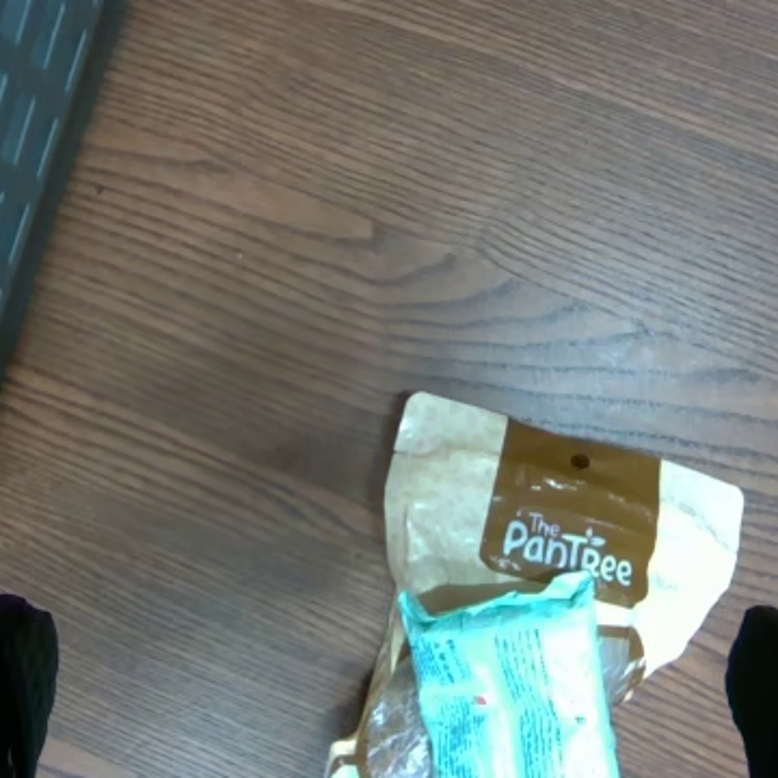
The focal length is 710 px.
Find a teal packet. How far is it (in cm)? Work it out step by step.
Location: (506, 660)
Endpoints: (419, 695), (600, 674)
Size in the image = √((600 - 419)² + (695 - 674)²) = 182 px
Physical size ≈ 7.4 cm
Distance from the camera = focal length · physical size / size in the image = 710 · 7.4 / 182 = 28.9 cm
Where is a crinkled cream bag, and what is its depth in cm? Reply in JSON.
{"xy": [521, 504], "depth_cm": 28.3}
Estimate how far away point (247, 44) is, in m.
0.32
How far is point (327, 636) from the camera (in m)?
0.33
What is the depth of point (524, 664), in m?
0.26
